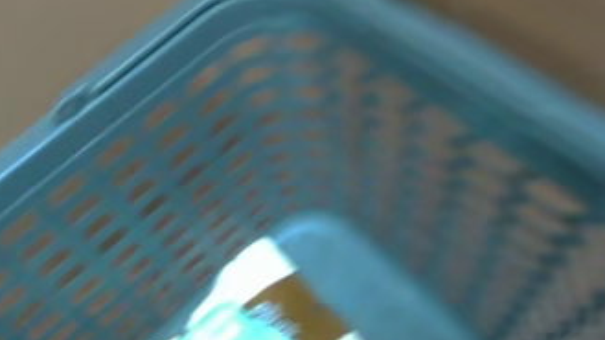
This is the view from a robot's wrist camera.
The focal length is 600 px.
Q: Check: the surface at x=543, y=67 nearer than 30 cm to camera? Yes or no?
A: no
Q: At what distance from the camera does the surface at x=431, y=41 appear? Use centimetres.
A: 31.3 cm
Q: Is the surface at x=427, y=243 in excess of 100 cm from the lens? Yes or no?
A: no
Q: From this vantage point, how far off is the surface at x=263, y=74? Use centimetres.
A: 39.7 cm
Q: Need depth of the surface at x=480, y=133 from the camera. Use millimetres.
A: 321 mm
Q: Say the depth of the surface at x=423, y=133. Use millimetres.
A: 360 mm
